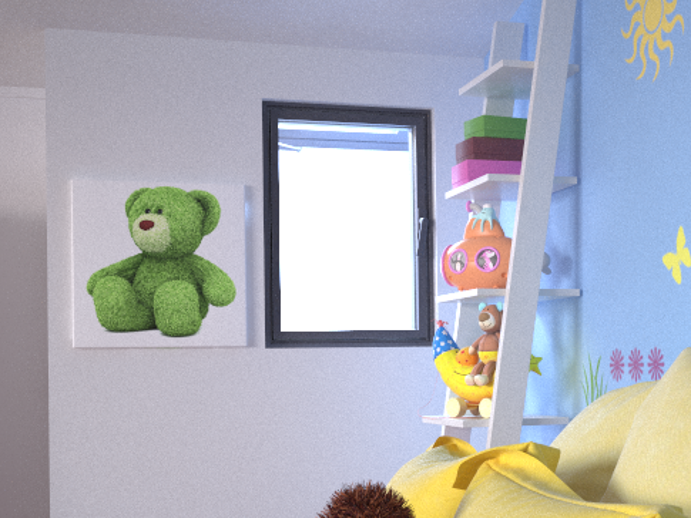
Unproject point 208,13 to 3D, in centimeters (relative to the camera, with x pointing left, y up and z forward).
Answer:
(35, 64, 341)

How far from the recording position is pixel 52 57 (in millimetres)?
3452

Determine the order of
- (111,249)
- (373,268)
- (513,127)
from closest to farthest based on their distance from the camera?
(513,127) < (111,249) < (373,268)

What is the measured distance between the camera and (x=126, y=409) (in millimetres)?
3411

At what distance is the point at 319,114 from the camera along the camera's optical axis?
3635mm

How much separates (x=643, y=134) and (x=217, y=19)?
4.23 ft

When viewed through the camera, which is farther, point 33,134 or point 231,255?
point 33,134

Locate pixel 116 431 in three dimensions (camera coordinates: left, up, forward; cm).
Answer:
(60, -46, 340)

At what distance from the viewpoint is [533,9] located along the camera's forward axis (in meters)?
3.33

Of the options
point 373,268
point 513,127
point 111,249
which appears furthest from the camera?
point 373,268

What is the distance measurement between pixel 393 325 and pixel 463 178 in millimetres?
646

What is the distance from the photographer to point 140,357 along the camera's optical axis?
3.43 metres

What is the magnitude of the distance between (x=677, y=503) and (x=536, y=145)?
1.40 meters

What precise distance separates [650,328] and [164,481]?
145 centimetres

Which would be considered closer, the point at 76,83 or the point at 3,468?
the point at 76,83

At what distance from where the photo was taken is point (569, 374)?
3051 mm

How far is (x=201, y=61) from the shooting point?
3.54m

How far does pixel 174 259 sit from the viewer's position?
136 inches

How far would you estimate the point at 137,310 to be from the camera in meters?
3.42

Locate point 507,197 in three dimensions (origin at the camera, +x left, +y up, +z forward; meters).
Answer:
(-0.42, 0.16, 3.23)

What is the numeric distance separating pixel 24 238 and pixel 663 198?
1.96 meters

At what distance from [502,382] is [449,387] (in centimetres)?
24

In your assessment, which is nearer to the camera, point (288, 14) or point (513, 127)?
point (513, 127)
